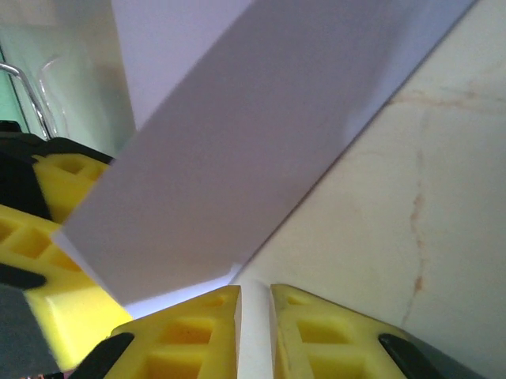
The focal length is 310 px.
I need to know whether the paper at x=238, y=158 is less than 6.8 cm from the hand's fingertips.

Yes

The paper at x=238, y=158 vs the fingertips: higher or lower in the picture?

Higher

